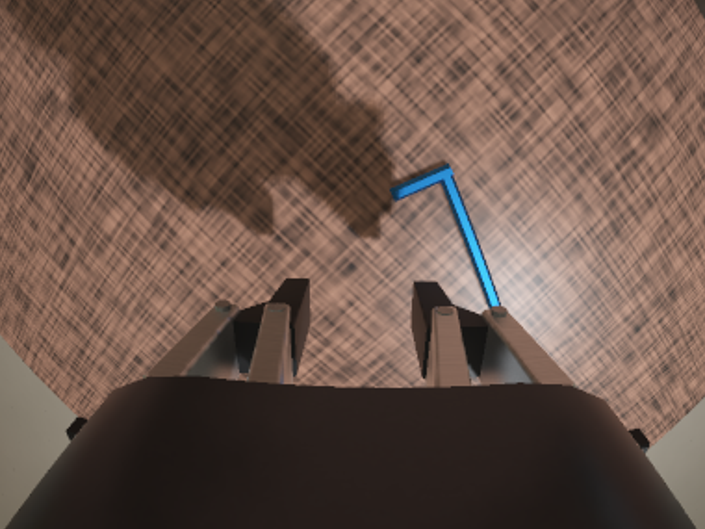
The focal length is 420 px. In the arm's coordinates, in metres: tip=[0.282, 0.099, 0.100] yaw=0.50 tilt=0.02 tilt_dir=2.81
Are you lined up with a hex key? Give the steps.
Hex key: pixel (461, 219)
Going straight down, the gripper lands at: (362, 262)
Error right in the picture ≈ 0.039 m
Error up in the picture ≈ 0.021 m
Picture right, in the arm's axes = (cos(yaw), sin(yaw)) = (cos(0.50), sin(0.50)) = (0.878, 0.479)
Picture up, in the arm's axes = (-sin(yaw), cos(yaw)) = (-0.479, 0.878)
Move = error right · picture right + error up · picture up = 0.039 · (0.878, 0.479) + 0.021 · (-0.479, 0.878) = (0.024, 0.037) m
New position = tip + move = (0.282, 0.099) + (0.024, 0.037) = (0.306, 0.136) m
Distance to move = √(0.024² + 0.037²) = 0.044 m
Lined up (within 0.02 m)? 0.044 ≥ 0.02, so no
